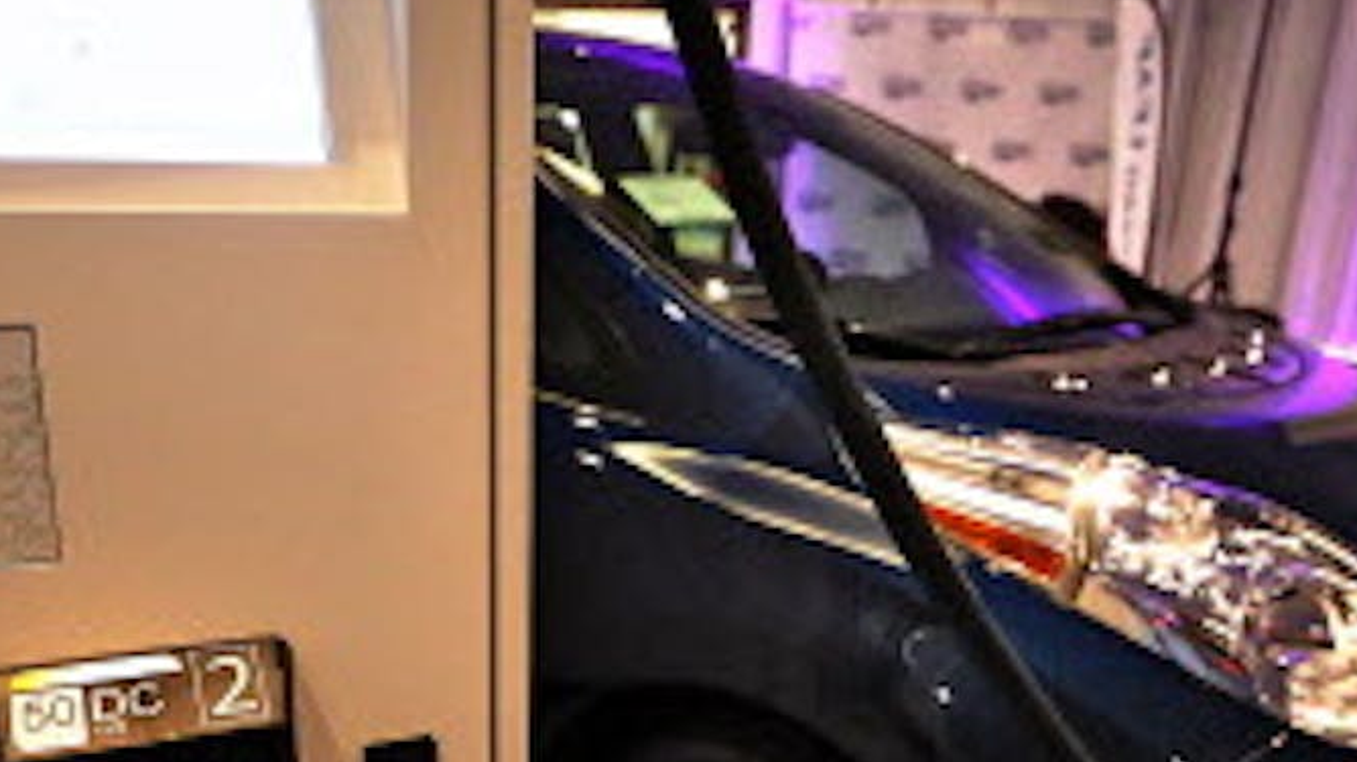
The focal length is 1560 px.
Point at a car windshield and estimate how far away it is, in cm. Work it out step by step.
Location: (829, 198)
Opposite edges: (541, 106), (1142, 326)
Size in the image = √((1142 - 541)² + (326 - 106)²) = 640 px
Real size ≈ 88.0 cm
Distance = focal length × real size / size in the image = 1560 × 88.0 / 640 = 214.5 cm
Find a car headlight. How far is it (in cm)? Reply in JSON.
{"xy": [1240, 602], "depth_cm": 149.6}
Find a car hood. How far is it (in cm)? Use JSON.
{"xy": [1339, 472], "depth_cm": 176.1}
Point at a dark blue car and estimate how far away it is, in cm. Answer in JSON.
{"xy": [1171, 622], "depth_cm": 147.0}
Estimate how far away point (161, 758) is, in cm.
82.3
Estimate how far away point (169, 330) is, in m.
0.794
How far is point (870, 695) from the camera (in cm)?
153.5
